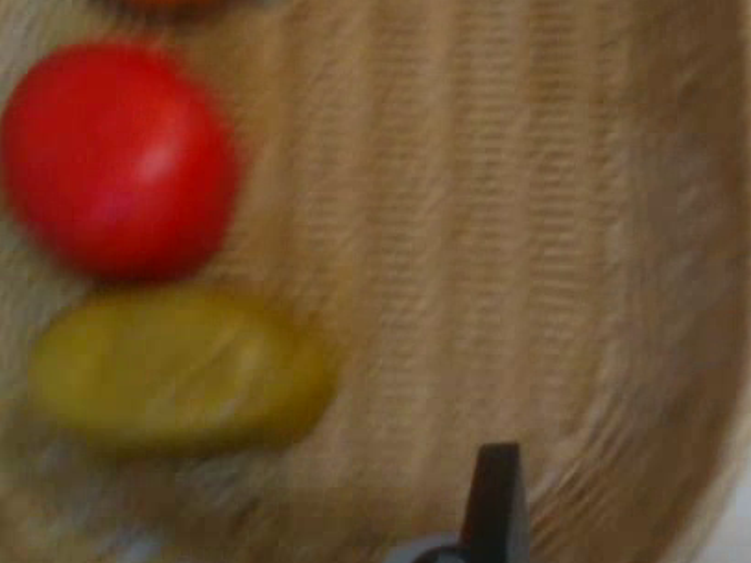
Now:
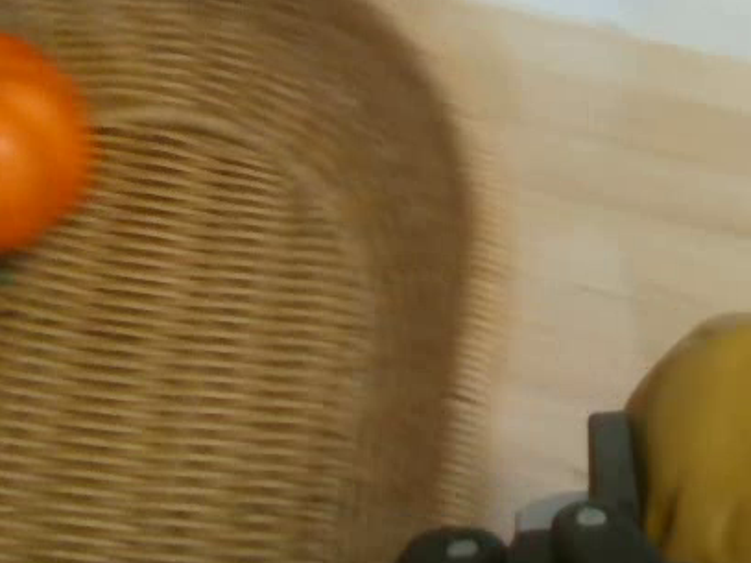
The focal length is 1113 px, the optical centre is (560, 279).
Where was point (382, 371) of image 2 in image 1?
[642, 34]
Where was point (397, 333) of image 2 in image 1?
out of view
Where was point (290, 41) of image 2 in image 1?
out of view
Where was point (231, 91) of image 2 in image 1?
out of view
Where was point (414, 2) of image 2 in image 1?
out of view
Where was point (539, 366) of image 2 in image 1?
out of view
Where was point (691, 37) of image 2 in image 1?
out of view
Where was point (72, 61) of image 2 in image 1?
out of view
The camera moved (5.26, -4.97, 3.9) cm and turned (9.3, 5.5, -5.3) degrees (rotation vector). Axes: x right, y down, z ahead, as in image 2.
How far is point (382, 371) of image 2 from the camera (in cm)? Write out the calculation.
In image 1: (642, 34)
Lens distortion: small
Without the rotation = (642, 34) rotated by (-9.3, -5.5, 5.3) degrees = (548, 222)
Shift in x = 548 − 382 = 166 px
Pixels from centre = 548 − 560 = -12 px
Depth = (focal length × move right − pixels from centre × move ahead) ÷ shift = (1113 × 5.26 − (-12) × 3.9) ÷ 166 = (5854.38 − (-46.8)) ÷ 166 = 5901.18 ÷ 166 = 35.5 cm
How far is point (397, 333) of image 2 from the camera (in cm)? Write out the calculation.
In image 1: out of view, so can't triangulate
Depth ≈ 36.0 cm
